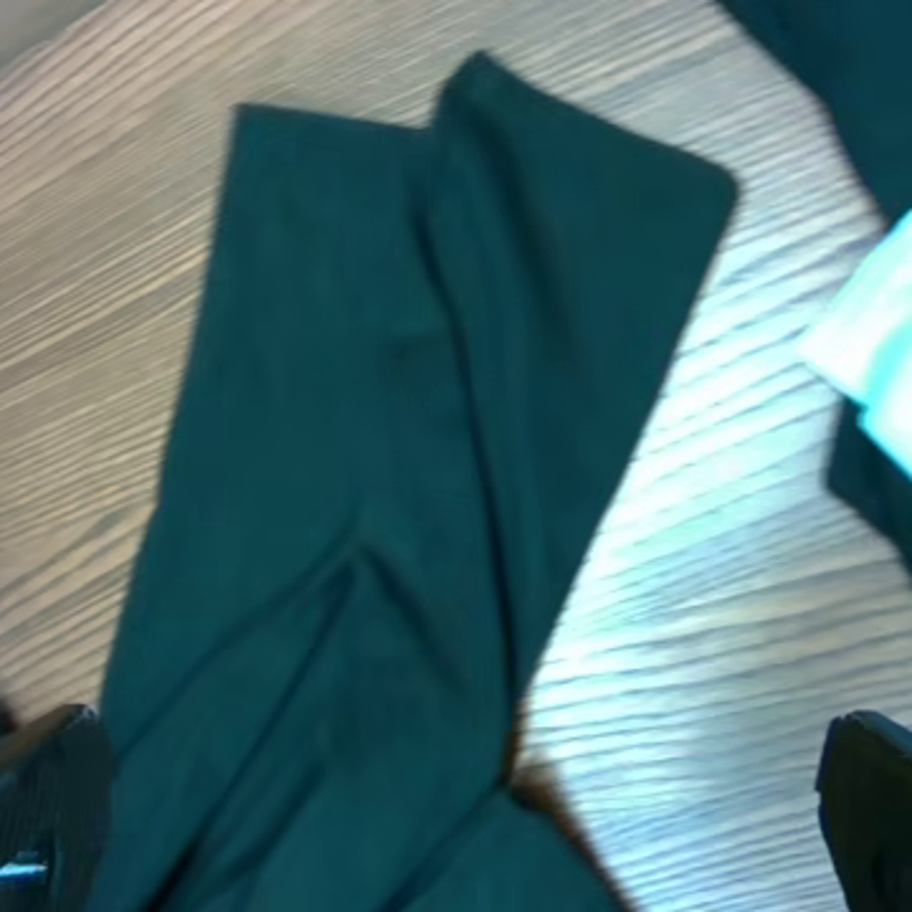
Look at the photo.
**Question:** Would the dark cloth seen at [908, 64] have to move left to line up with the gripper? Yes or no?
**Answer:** Yes

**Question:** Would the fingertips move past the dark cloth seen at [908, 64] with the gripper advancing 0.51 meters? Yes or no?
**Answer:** Yes

